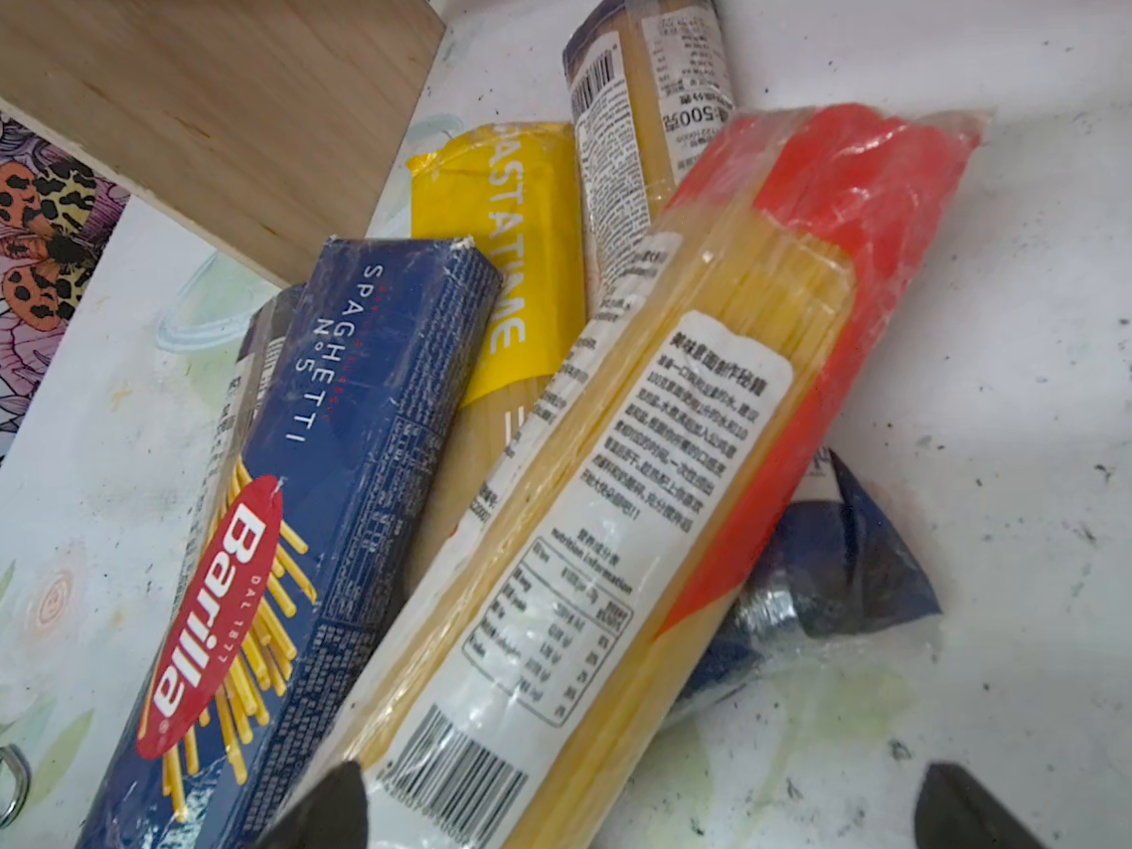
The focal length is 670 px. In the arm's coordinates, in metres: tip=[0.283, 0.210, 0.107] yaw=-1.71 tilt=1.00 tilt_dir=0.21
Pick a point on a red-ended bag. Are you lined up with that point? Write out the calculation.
Red-ended bag: at (637, 514)
Going straight down, the gripper lands at: (822, 783)
Error right in the image ≈ -0.018 m
Error up in the image ≈ 0.052 m
Image right, in the arm's axes = (cos(yaw), sin(yaw)) = (cos(-1.71), sin(-1.71)) = (-0.139, -0.990)
Image up, in the arm's axes = (-sin(yaw), cos(yaw)) = (0.990, -0.139)
Move = error right * image right + error up * image up = -0.018 * (-0.139, -0.990) + 0.052 * (0.990, -0.139) = (0.054, 0.011) m
Target = tip + move = (0.283, 0.210) + (0.054, 0.011) = (0.337, 0.221) m
Length of the move = sqrt(0.054^2 + 0.011^2) = 0.055 m
Lined up (within 0.02 m)? 0.055 >= 0.02, so no
